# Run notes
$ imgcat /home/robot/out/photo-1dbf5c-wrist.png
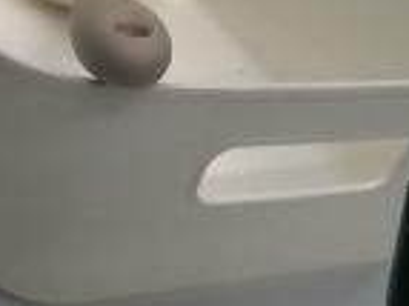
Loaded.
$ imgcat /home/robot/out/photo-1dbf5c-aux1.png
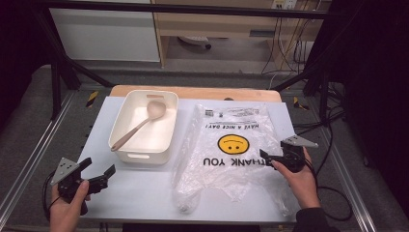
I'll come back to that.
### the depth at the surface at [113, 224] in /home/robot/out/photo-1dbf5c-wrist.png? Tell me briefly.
About 0.177 m.

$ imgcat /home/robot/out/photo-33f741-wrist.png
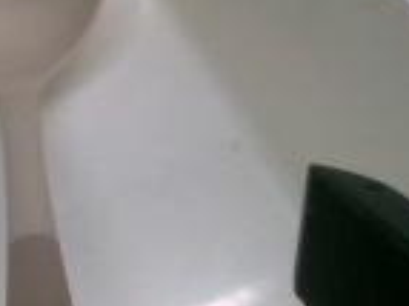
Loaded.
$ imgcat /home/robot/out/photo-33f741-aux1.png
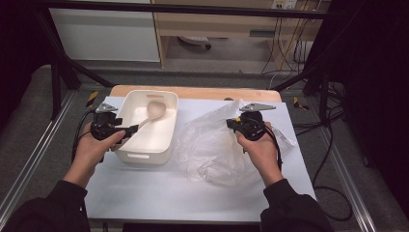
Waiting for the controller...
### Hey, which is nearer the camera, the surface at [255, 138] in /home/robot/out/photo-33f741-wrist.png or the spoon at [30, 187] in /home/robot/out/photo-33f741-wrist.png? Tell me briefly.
the spoon at [30, 187] in /home/robot/out/photo-33f741-wrist.png

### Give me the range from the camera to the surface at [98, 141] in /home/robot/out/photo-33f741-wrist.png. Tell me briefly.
Maybe 0.266 m.

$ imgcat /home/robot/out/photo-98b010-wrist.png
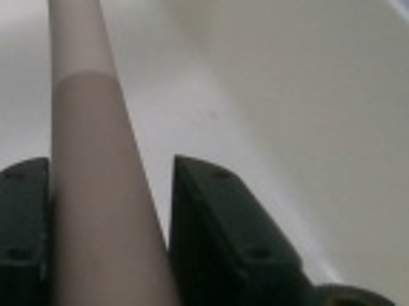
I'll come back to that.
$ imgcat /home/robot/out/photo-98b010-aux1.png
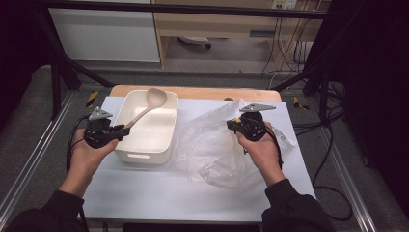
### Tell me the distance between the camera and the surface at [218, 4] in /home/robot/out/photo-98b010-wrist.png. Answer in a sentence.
That's 0.300 m.

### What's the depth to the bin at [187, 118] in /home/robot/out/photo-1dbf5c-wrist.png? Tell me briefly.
Close to 0.157 m.

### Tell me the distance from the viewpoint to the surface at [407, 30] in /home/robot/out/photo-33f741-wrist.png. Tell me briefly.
0.218 m.

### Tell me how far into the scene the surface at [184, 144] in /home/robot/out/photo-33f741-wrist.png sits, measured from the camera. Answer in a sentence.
I'd say 0.277 m.

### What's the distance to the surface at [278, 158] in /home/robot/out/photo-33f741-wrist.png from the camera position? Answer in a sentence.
It's 0.279 m away.

